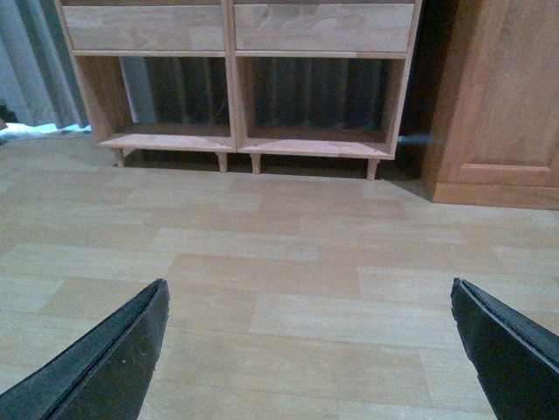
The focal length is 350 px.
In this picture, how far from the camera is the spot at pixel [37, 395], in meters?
approx. 0.06 meters

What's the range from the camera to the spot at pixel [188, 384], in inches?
approx. 25 inches

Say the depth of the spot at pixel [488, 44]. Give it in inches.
approx. 37 inches

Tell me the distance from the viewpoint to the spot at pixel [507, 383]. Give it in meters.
approx. 0.08 meters

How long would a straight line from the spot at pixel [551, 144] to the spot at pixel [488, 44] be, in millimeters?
approx. 376 millimeters

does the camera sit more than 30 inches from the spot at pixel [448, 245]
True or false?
true

